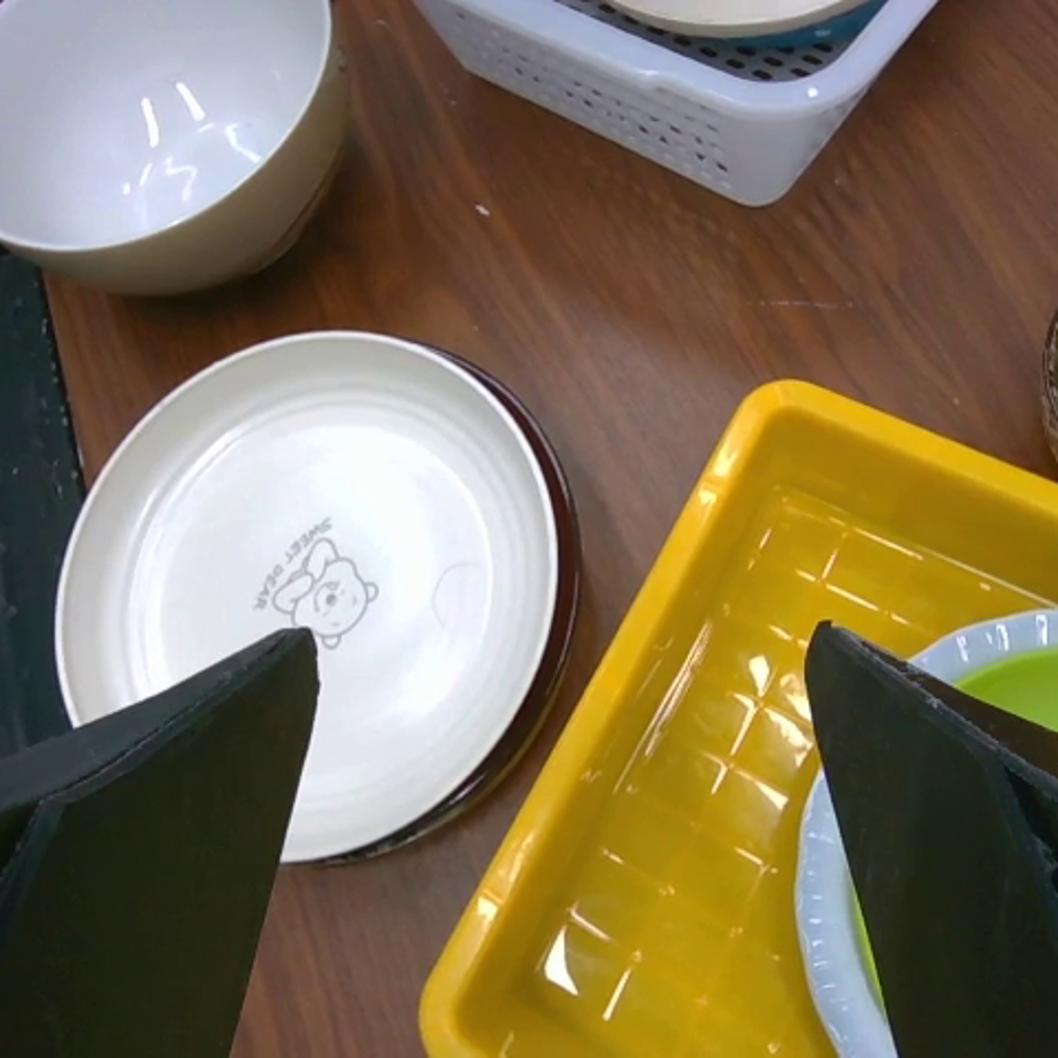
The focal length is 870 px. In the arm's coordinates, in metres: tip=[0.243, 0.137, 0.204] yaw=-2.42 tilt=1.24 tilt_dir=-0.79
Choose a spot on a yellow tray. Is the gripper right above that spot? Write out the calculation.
Yellow tray: at (624, 926)
Spot straight below the gripper: (639, 763)
Gap right in the image ≈ -0.007 m
Gap up in the image ≈ -0.056 m
Image right, in the arm's axes = (cos(yaw), sin(yaw)) = (cos(-2.42), sin(-2.42)) = (-0.751, -0.661)
Image up, in the arm's axes = (-sin(yaw), cos(yaw)) = (0.661, -0.751)
Move = gap right * image right + gap up * image up = -0.007 * (-0.751, -0.661) + (-0.056) * (0.661, -0.751) = (-0.032, 0.047) m
New position = tip + move = (0.243, 0.137) + (-0.032, 0.047) = (0.211, 0.184) m
Length of the move = sqrt((-0.032)^2 + 0.047^2) = 0.057 m
Lined up (within 0.02 m)? 0.057 >= 0.02, so no
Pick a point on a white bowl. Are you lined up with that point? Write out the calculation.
White bowl: at (144, 144)
Spot straight below the gripper: (639, 763)
Gap right in the image ≈ -0.234 m
Gap up in the image ≈ 0.297 m
Image right, in the arm's axes = (cos(yaw), sin(yaw)) = (cos(-2.42), sin(-2.42)) = (-0.751, -0.661)
Image up, in the arm's axes = (-sin(yaw), cos(yaw)) = (0.661, -0.751)
Move = gap right * image right + gap up * image up = -0.234 * (-0.751, -0.661) + 0.297 * (0.661, -0.751) = (0.372, -0.068) m
New position = tip + move = (0.243, 0.137) + (0.372, -0.068) = (0.615, 0.069) m
Length of the move = sqrt(0.372^2 + (-0.068)^2) = 0.378 m
Lined up (within 0.02 m)? 0.378 >= 0.02, so no
